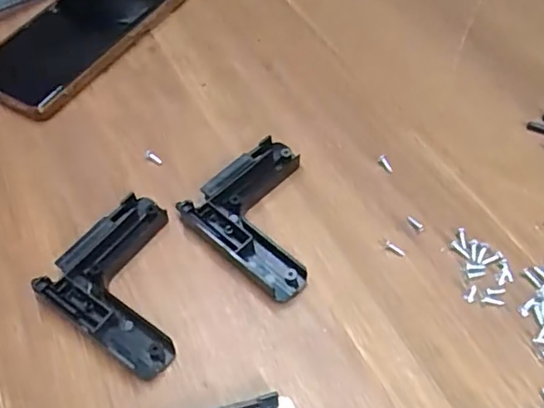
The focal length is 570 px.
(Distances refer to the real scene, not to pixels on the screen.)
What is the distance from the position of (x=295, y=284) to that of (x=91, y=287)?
10.0 cm

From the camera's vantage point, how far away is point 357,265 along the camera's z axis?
0.950 ft

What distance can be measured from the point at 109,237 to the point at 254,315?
84 millimetres

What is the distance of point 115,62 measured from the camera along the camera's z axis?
15.13 inches

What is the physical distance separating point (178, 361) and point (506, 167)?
208 millimetres

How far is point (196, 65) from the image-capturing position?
381 mm

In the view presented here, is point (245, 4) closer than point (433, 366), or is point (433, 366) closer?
point (433, 366)

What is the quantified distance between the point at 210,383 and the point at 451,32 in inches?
11.39

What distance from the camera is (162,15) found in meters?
0.41

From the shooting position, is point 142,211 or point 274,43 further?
point 274,43

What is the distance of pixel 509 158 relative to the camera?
32.7 cm

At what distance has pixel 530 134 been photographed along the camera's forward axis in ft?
1.10

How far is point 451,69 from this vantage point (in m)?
0.38

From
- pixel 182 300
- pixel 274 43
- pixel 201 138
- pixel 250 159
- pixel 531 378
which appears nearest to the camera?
pixel 531 378

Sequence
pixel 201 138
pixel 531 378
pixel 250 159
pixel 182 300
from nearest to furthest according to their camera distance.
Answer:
pixel 531 378
pixel 182 300
pixel 250 159
pixel 201 138

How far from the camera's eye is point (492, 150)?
0.33m

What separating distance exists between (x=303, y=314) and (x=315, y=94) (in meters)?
0.15

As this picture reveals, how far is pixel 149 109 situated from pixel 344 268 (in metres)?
0.16

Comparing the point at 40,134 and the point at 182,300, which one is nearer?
the point at 182,300

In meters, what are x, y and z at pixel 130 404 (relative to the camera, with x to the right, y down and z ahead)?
(-0.062, 0.088, 0.252)

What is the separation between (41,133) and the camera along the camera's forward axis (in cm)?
35.0

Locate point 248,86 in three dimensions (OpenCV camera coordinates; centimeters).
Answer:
(-1.5, -7.6, 37.1)

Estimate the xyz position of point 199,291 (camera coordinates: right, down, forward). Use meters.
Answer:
(-0.036, 0.043, 0.284)
